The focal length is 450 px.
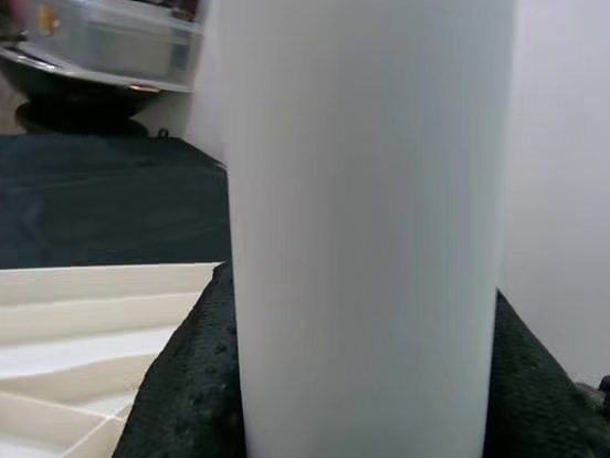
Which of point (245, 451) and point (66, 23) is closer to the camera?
point (245, 451)

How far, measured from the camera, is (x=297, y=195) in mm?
59

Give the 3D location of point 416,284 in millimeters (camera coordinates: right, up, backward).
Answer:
(15, -7, -60)

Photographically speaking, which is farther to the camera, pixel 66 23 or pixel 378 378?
pixel 66 23

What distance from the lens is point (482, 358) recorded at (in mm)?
62

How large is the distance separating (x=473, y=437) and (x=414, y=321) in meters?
0.02

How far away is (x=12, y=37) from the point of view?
98.6 cm

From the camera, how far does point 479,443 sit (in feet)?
0.21

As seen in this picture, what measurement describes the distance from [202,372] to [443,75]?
0.05 m

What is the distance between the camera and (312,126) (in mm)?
56

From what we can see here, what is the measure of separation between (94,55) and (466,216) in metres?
0.98

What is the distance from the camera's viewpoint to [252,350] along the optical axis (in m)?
0.06

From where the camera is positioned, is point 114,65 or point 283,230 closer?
point 283,230

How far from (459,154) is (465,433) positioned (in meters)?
0.04

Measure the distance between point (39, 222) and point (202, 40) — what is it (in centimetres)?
60.9

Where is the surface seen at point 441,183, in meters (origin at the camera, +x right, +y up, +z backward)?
(0.018, 0.006, -0.058)

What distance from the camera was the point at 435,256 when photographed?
6.0 cm

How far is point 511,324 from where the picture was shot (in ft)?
0.24

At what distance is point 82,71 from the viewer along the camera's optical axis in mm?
875

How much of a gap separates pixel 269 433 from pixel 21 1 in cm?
113.6

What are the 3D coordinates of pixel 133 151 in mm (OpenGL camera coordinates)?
(-320, 145, -838)
